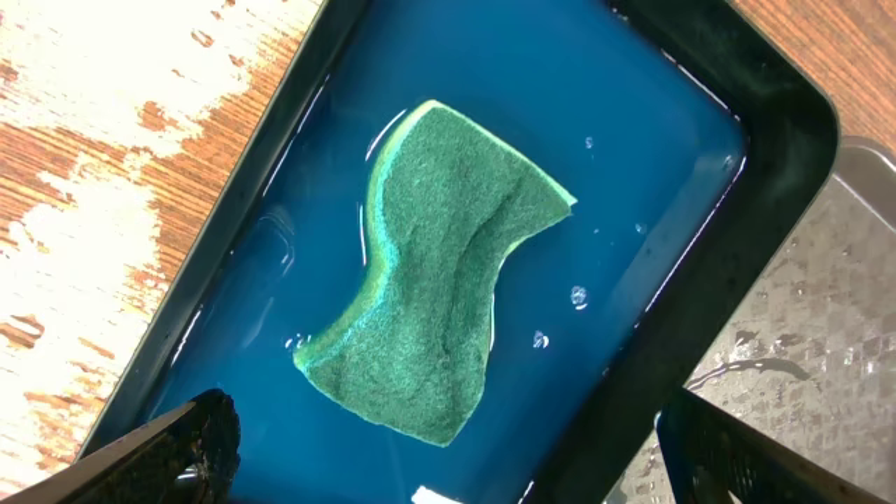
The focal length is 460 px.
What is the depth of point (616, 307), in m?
0.214
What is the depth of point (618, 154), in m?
0.195
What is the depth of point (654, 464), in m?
0.245
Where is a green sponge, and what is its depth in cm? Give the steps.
Position in the image: (441, 280)
Edges: (361, 417), (497, 137)
Size in pixels = √((497 - 361)² + (417 - 137)²) = 311 px
True size ≈ 11.4 cm
Distance from the camera = focal length · true size / size in pixels = 460 · 11.4 / 311 = 16.9 cm
